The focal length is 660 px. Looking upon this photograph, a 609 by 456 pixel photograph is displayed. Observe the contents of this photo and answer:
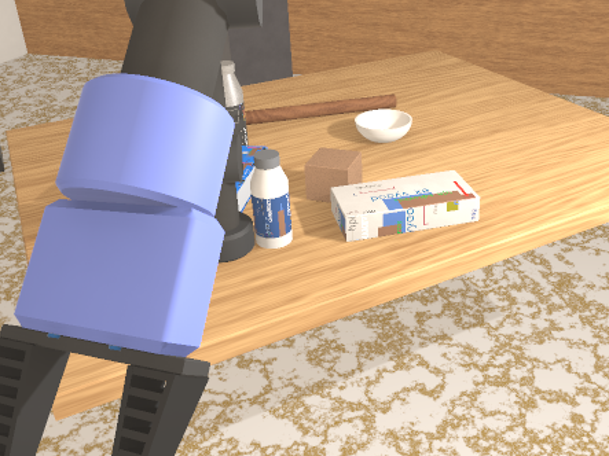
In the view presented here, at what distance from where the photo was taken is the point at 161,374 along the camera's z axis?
0.841 feet

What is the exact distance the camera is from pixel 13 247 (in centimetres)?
246.8

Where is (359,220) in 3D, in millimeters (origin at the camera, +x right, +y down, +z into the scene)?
(67, -10, 798)

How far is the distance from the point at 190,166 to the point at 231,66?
2.410ft

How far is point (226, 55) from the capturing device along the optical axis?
2130 mm

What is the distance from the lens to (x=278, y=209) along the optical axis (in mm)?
784

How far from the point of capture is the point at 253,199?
786 millimetres

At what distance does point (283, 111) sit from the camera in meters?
1.157

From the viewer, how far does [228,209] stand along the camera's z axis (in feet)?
2.532

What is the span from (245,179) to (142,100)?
629 millimetres

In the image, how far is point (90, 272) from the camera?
28.2 cm

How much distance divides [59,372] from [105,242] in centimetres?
6.6

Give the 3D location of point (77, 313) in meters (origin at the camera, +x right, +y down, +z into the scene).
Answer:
(-0.093, 0.035, 0.280)

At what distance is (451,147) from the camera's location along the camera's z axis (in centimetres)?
103.3

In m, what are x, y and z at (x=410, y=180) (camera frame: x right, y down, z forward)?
(0.140, -0.063, 0.865)
